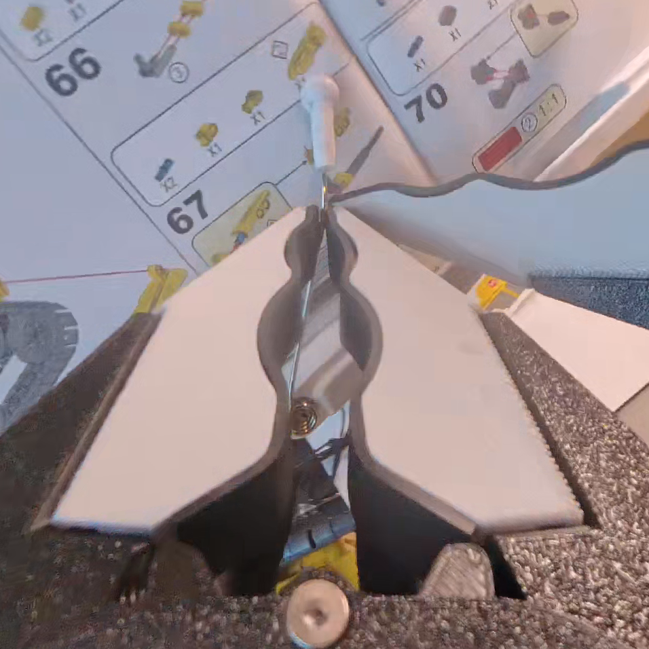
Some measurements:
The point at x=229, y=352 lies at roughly 8.9 cm from the camera.
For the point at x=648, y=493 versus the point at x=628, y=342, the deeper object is the point at x=628, y=342.
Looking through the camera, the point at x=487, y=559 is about 6.4 cm away.
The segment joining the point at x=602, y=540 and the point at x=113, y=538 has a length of 5.6 cm.
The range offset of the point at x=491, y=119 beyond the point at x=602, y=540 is 10.4 cm.
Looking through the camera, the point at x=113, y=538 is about 6.6 cm away.
